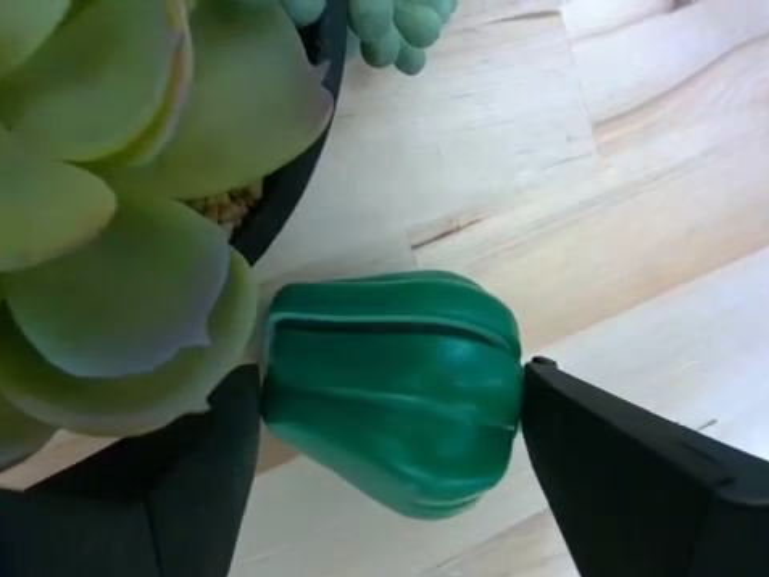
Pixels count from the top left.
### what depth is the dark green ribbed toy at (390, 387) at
9.7 cm

